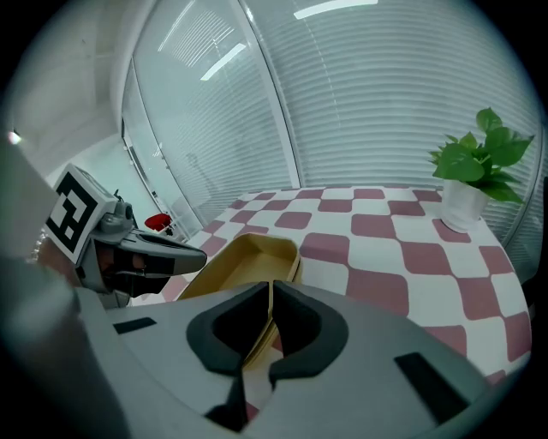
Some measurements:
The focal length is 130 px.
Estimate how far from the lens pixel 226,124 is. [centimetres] 47.1cm
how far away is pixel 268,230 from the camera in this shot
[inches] 11.9in
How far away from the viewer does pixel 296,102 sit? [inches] 12.6in
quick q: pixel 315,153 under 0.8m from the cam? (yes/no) Yes
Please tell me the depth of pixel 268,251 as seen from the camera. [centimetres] 18.3cm
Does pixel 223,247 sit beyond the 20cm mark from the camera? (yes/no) Yes
